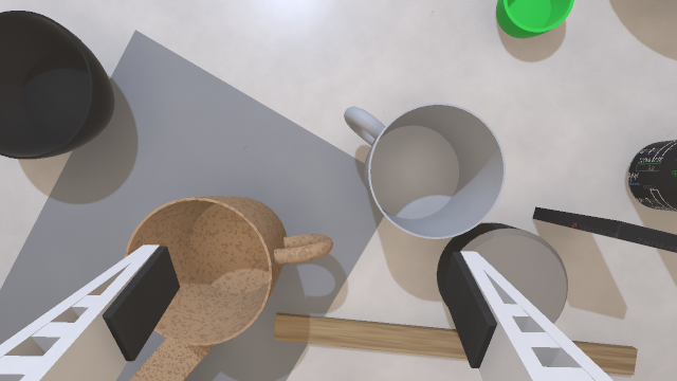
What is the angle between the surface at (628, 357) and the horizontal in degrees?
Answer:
0
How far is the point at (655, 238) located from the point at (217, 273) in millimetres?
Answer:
288
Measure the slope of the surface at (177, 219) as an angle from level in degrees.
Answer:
86
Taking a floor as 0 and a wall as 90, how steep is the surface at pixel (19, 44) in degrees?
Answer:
67
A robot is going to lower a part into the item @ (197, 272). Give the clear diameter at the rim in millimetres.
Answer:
86
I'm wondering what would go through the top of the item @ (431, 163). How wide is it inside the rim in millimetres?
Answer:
76
